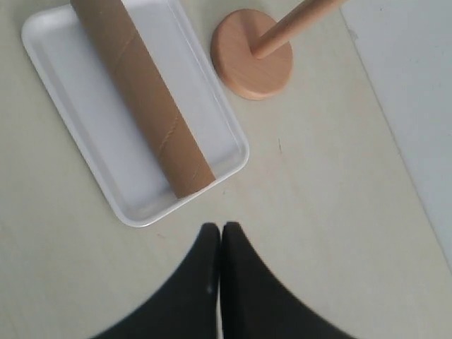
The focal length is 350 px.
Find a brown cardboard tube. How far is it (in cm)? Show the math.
Pixel: (144, 98)
Endpoints: (124, 101), (163, 80)
Apparent span = √((163 − 124)² + (101 − 80)²) = 44 px
Physical span ≈ 4.7 cm
Depth = focal length × physical span / apparent span = 350 × 4.7 / 44 = 37.4 cm
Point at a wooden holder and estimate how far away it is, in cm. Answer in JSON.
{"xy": [253, 62], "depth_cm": 48.8}
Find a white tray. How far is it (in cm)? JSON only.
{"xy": [91, 134], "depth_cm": 39.4}
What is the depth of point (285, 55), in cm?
51.7
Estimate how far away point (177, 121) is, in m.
0.38
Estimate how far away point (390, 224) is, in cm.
59.7
